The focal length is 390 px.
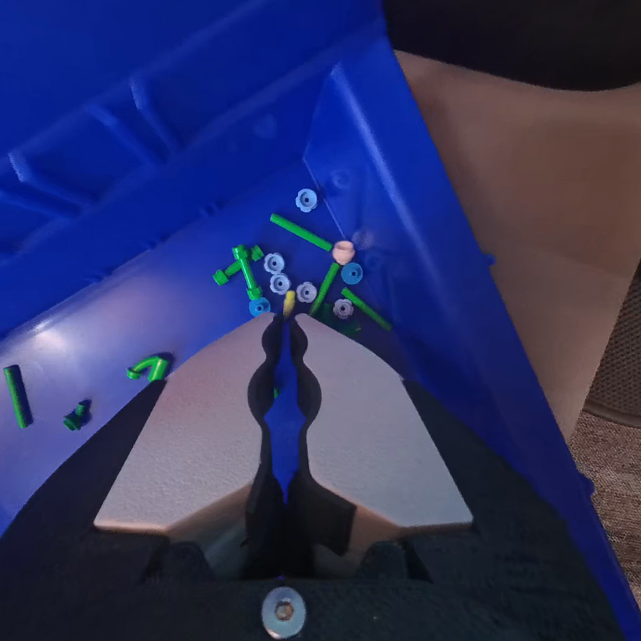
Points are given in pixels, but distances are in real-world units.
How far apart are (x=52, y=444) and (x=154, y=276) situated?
7.7 cm

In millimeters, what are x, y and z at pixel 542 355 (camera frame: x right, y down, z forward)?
(87, 15, 162)

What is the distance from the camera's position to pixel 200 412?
0.083 metres

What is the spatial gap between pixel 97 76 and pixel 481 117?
130 mm

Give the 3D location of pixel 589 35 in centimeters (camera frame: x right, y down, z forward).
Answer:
(8.0, -8.5, 13.1)

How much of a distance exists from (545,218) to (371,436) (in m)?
0.121

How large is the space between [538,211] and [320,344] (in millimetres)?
103

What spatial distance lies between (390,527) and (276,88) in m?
0.092

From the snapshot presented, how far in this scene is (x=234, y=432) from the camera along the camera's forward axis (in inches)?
3.07

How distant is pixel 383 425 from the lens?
0.271 ft

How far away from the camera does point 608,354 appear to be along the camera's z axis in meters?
0.231

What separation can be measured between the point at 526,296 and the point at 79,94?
0.155 m

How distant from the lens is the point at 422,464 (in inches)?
2.91

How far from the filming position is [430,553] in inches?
2.32

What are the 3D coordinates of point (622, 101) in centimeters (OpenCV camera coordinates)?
(10.5, -7.6, 15.3)

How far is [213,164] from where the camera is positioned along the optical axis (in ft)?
0.341

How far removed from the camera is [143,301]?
136 mm

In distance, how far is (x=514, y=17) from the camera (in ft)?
0.415
